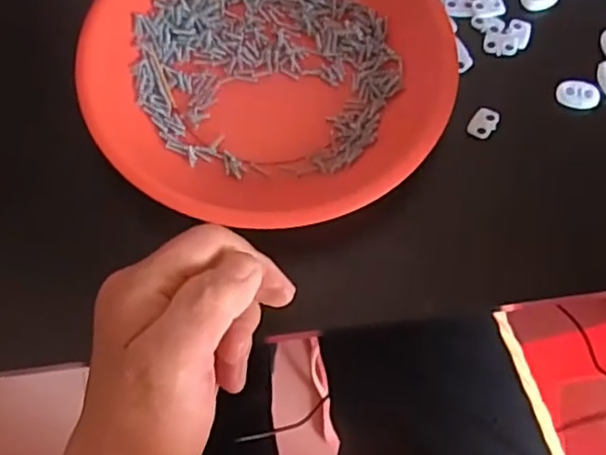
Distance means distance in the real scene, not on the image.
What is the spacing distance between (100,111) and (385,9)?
0.557 feet

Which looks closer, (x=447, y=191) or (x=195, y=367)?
(x=195, y=367)

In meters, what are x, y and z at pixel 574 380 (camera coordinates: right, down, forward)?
(0.335, 0.188, 0.810)

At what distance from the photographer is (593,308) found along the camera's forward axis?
686mm

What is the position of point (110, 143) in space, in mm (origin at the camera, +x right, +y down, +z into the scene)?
(-97, -42, 319)

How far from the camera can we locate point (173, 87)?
35.3 cm

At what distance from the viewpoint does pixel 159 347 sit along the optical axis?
0.219 meters

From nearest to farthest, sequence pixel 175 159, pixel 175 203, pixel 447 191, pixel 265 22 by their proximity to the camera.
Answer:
pixel 175 203
pixel 175 159
pixel 265 22
pixel 447 191

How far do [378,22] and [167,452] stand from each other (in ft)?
0.850

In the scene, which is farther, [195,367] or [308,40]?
[308,40]

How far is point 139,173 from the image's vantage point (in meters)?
0.312

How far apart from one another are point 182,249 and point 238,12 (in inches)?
7.10

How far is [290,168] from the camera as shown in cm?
34.0

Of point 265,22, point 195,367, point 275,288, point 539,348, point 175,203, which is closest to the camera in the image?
point 195,367

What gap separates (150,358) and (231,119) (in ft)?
0.546

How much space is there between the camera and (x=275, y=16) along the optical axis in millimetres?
371

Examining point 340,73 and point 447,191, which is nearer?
point 340,73

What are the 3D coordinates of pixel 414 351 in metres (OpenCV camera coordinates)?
(0.070, 0.078, 0.410)

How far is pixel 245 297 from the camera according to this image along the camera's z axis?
24.3 centimetres

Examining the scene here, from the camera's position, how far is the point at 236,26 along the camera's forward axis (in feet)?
1.207

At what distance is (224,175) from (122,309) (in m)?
0.119

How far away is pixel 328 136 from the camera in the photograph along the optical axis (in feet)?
1.136

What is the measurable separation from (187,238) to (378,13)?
194 millimetres
